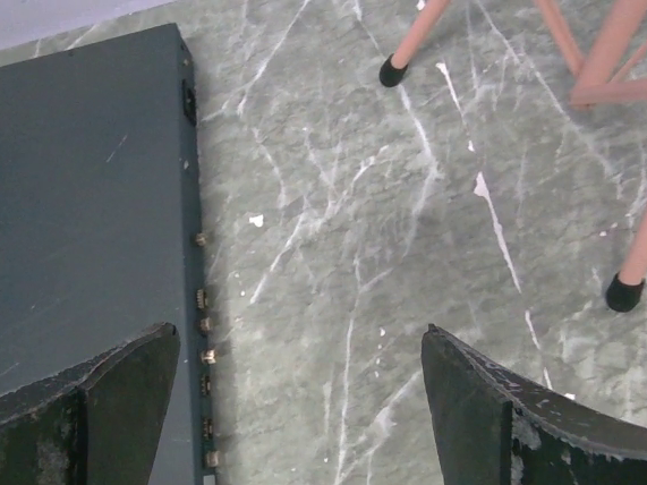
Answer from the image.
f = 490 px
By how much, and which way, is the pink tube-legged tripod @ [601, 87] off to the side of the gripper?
18.4 centimetres to the right.
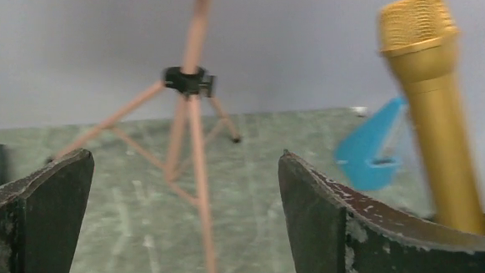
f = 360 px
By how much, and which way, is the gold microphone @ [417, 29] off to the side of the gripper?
14.7 centimetres to the right.
